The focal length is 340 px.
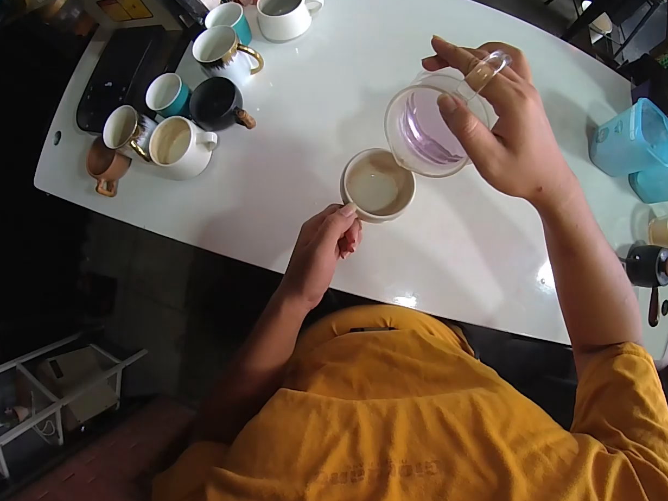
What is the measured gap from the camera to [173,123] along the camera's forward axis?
45.9cm

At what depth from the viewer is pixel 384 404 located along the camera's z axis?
24.6cm

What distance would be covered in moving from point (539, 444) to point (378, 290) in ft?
1.074

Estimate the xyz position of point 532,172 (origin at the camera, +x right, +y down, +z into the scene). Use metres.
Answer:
(0.140, -0.056, 0.203)

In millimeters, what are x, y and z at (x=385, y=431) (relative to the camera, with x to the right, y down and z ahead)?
(36, 134, 218)

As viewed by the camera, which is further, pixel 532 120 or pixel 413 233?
pixel 413 233

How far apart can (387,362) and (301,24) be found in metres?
0.520

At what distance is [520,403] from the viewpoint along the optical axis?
22.2cm

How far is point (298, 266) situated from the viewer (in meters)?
0.333

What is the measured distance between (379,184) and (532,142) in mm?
211

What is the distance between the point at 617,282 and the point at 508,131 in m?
0.185

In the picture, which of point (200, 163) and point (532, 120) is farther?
point (200, 163)

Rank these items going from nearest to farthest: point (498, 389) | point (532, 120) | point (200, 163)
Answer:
point (532, 120), point (498, 389), point (200, 163)

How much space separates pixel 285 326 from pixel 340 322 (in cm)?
11.4

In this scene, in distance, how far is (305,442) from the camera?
0.214 m

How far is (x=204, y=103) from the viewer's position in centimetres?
46.3

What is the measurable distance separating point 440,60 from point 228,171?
389mm

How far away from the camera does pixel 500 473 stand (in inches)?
6.24

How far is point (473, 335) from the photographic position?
4.865 feet

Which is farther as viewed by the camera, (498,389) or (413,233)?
(413,233)

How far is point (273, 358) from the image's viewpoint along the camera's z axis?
0.352 m

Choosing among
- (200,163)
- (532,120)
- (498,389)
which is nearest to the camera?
(532,120)

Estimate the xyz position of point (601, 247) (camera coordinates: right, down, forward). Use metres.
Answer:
(0.235, -0.001, 0.225)
